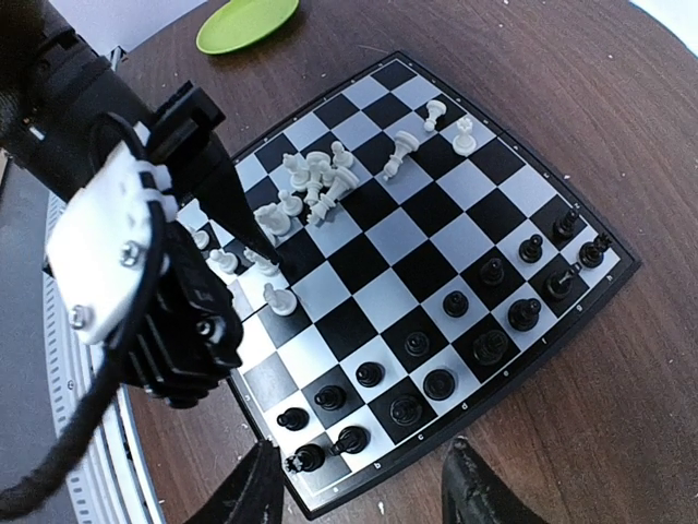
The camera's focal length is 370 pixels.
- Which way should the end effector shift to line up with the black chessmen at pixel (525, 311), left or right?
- That's right.
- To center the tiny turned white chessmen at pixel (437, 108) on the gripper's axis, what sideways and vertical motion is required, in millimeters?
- The sideways and vertical offset from the gripper's axis to the tiny turned white chessmen at pixel (437, 108) is 62 mm to the right and 87 mm up.
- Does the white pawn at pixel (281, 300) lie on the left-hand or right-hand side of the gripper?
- Left, that's it.
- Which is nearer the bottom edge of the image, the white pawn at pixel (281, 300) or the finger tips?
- The finger tips are closer to the bottom edge than the white pawn at pixel (281, 300).
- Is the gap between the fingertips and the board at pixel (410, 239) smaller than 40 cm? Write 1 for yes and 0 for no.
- 1
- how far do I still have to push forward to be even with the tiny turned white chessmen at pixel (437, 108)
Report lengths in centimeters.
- 23 cm or so.
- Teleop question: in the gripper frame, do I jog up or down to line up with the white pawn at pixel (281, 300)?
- For pointing at the white pawn at pixel (281, 300), the required vertical shift in gripper coordinates is down.
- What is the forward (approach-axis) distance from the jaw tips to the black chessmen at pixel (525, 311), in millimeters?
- Approx. 105 mm.
